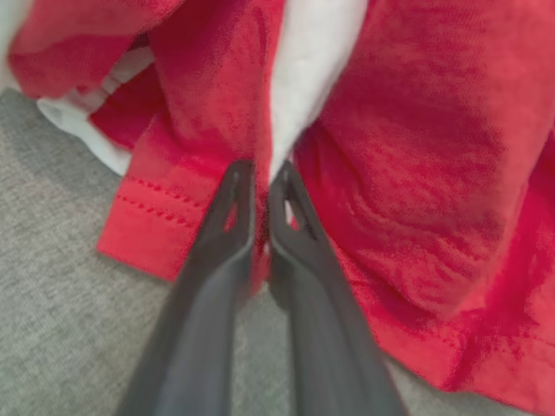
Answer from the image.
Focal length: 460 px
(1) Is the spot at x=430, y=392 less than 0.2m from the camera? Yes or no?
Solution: yes
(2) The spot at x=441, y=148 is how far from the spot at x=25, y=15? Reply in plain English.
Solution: About 0.081m, straight-line.
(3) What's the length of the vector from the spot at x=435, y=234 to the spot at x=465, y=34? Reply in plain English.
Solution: Roughly 0.045m.
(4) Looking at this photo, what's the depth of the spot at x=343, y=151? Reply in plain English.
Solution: About 0.106m.
